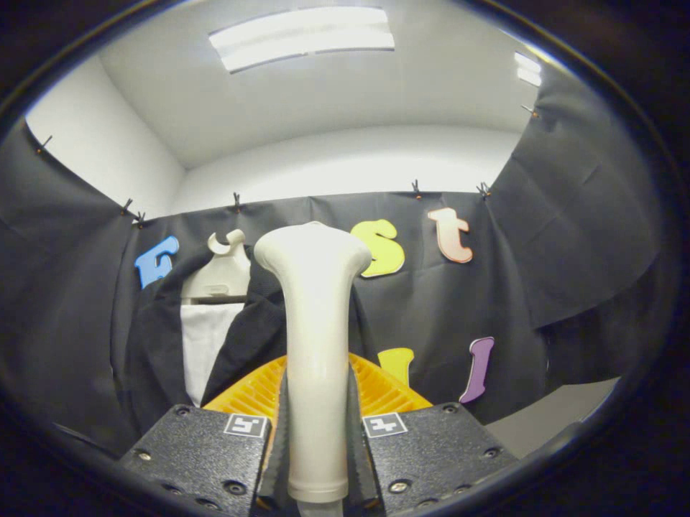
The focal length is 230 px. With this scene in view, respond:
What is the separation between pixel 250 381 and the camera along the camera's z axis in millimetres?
93

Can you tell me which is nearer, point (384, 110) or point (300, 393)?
point (300, 393)

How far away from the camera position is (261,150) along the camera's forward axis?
1.587 m

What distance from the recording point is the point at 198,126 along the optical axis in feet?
3.987

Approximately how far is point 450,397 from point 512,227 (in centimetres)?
81.3

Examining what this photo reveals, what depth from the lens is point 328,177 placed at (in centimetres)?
132.6

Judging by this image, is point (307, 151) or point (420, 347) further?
point (307, 151)

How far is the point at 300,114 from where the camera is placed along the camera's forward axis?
137.5 centimetres

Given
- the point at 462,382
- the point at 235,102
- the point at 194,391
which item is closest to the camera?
the point at 194,391

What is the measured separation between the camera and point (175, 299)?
0.925 feet

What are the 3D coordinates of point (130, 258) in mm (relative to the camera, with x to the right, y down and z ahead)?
(-943, -8, 691)

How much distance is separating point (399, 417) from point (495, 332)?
0.896 m

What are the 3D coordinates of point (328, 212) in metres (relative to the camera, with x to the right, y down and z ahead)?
(-0.064, -0.216, 0.938)

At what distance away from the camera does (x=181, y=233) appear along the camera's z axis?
2.696ft

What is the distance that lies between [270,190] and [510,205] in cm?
133.6

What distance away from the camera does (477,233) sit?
2.959 feet

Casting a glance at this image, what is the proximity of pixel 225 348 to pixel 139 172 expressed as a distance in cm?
175.2

